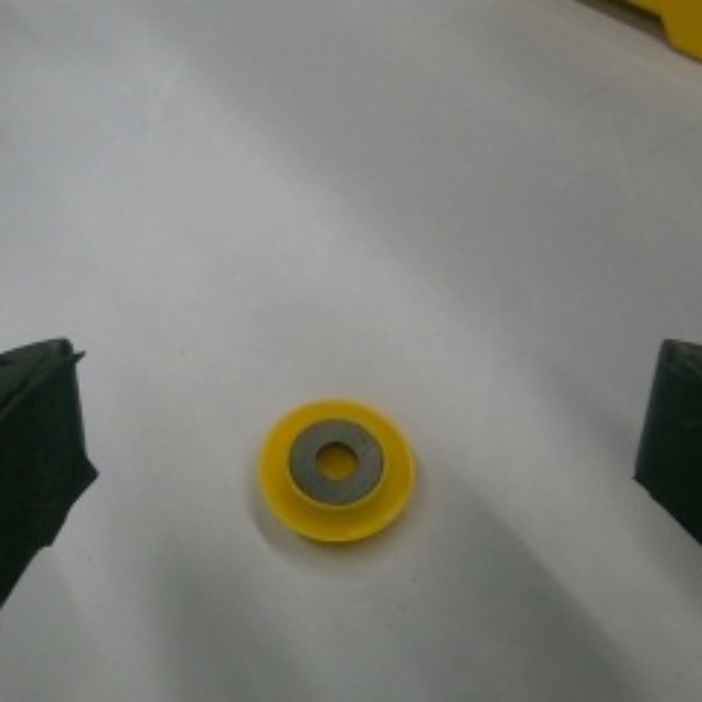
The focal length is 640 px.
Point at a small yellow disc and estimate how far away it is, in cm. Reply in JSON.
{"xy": [343, 516], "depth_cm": 11.6}
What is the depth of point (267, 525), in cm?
12.1
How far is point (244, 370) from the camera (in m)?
0.142
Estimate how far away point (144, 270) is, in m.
0.160
